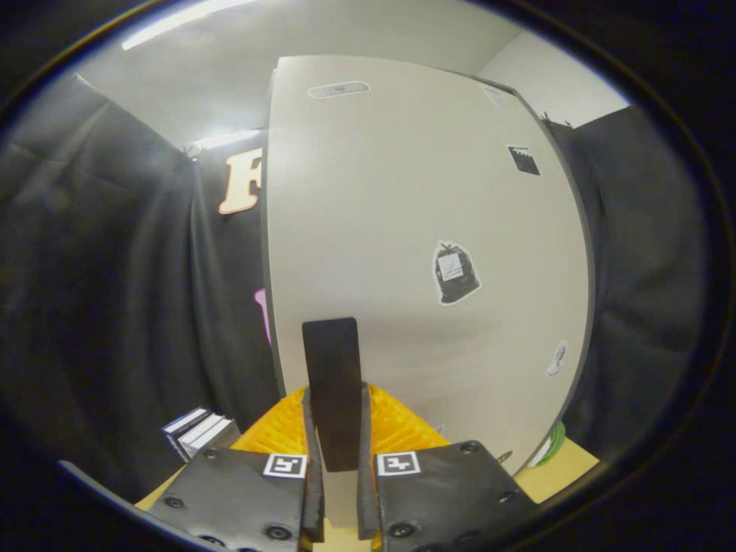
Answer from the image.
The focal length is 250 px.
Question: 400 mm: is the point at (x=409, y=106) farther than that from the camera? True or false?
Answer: False.

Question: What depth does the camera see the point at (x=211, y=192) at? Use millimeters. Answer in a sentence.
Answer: Along the camera's viewing axis, the point at (x=211, y=192) is 833 mm out.

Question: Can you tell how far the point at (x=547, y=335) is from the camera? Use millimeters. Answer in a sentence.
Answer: The camera is separated from the point at (x=547, y=335) by 215 mm.

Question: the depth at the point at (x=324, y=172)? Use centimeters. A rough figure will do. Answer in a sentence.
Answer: Relative to the camera, the point at (x=324, y=172) sits at a depth of 18 cm.

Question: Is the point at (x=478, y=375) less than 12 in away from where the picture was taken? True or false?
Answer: True.

